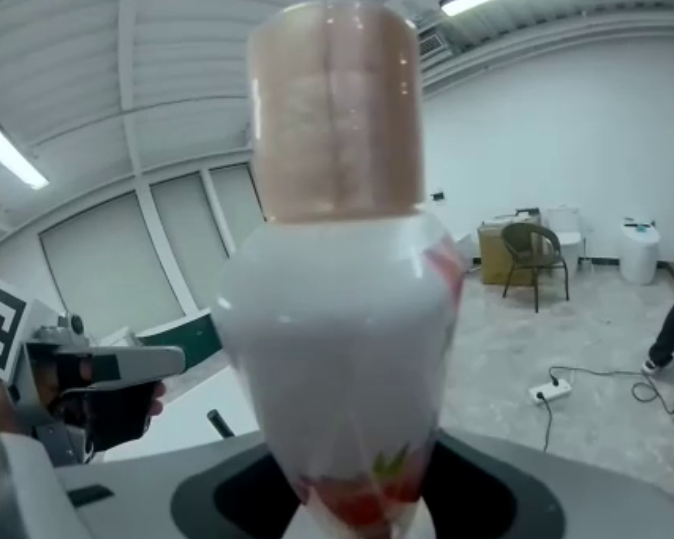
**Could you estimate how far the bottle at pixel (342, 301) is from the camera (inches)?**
1.9 inches.

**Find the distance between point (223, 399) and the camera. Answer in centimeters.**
102.6 centimeters.

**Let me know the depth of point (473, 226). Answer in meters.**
3.136 meters.

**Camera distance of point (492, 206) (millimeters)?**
2839 millimeters.

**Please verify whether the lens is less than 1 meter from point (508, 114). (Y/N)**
N.

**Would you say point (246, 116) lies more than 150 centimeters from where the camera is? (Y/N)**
Y.

